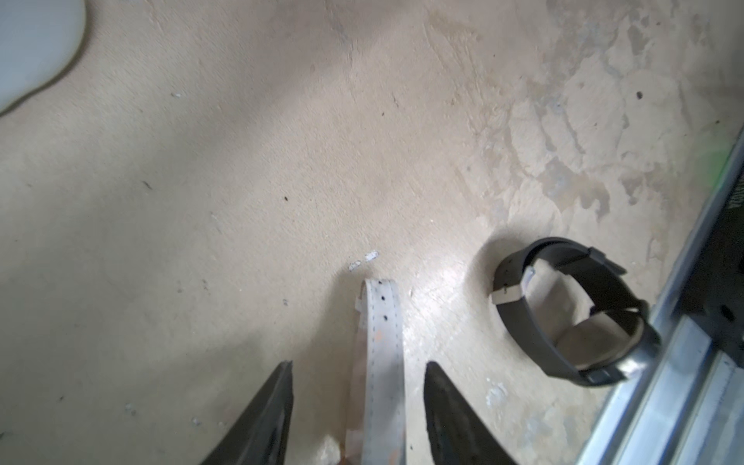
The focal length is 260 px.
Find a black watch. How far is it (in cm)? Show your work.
Pixel: (616, 330)
Edge pixels: (522, 349), (623, 281)
Size in the image = sqrt((623 - 522)^2 + (349 - 281)^2) = 122 px
Physical size: about 5.4 cm
Distance = focal length * physical size / size in the image = 260 * 5.4 / 122 = 11.5 cm
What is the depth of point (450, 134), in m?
0.143
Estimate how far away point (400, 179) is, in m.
0.134
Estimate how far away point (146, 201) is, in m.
0.113
